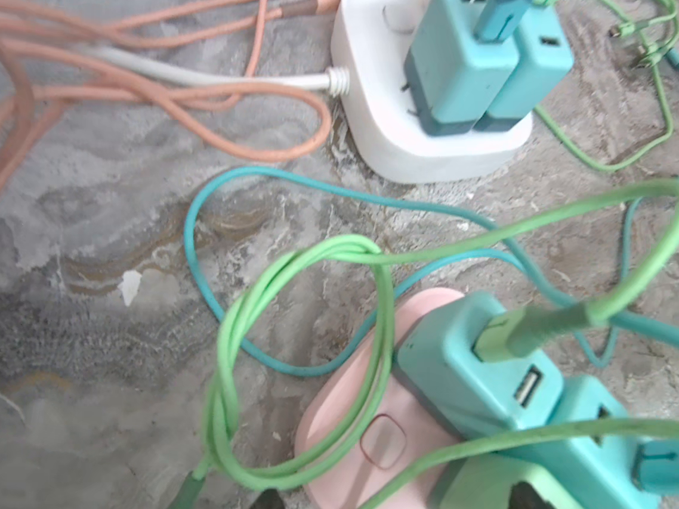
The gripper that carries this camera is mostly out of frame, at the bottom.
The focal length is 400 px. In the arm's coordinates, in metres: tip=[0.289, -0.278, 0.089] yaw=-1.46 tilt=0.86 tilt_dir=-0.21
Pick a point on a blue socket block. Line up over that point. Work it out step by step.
Blue socket block: pixel (457, 70)
Where the gripper would land: (343, 482)
Gap right in the image ≈ 0.028 m
Gap up in the image ≈ 0.137 m
Image right, in the arm's axes = (cos(yaw), sin(yaw)) = (cos(-1.46), sin(-1.46)) = (0.111, -0.994)
Image up, in the arm's axes = (-sin(yaw), cos(yaw)) = (0.994, 0.111)
Move = gap right * image right + gap up * image up = 0.028 * (0.111, -0.994) + 0.137 * (0.994, 0.111) = (0.139, -0.013) m
Target = tip + move = (0.289, -0.278) + (0.139, -0.013) = (0.428, -0.291) m
Distance to move = sqrt(0.139^2 + (-0.013)^2) = 0.140 m
Already lined up (within 0.02 m)? 0.140 >= 0.02, so no
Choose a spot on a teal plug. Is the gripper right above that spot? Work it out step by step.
Teal plug: pixel (509, 3)
Where the gripper would land: (343, 482)
Gap right in the image ≈ 0.034 m
Gap up in the image ≈ 0.141 m
Image right, in the arm's axes = (cos(yaw), sin(yaw)) = (cos(-1.46), sin(-1.46)) = (0.111, -0.994)
Image up, in the arm's axes = (-sin(yaw), cos(yaw)) = (0.994, 0.111)
Move = gap right * image right + gap up * image up = 0.034 * (0.111, -0.994) + 0.141 * (0.994, 0.111) = (0.144, -0.018) m
Target = tip + move = (0.289, -0.278) + (0.144, -0.018) = (0.433, -0.296) m
Distance to move = sqrt(0.144^2 + (-0.018)^2) = 0.145 m
Lined up (within 0.02 m)? 0.145 >= 0.02, so no
